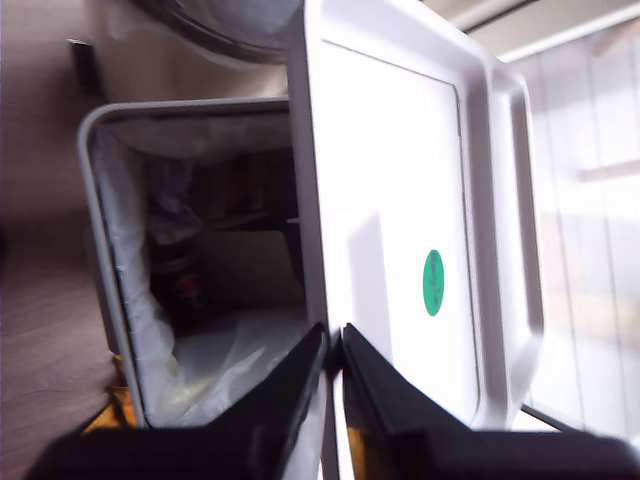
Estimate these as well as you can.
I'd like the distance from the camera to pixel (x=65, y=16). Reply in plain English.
Roughly 849 millimeters from the viewpoint.
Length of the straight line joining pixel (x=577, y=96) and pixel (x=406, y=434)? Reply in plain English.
Somewhere around 583 millimeters.
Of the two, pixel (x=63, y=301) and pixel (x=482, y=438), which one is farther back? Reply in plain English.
Farther: pixel (x=63, y=301)
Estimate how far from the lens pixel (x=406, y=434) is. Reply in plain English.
Somewhere near 64 millimeters.
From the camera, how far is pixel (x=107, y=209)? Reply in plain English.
It's roughly 299 millimeters from the lens.
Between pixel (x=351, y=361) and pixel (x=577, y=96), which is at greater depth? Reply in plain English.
Pixel (x=577, y=96), I'd say.
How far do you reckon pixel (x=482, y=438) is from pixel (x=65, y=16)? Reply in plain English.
Best guess: 1038 millimeters.
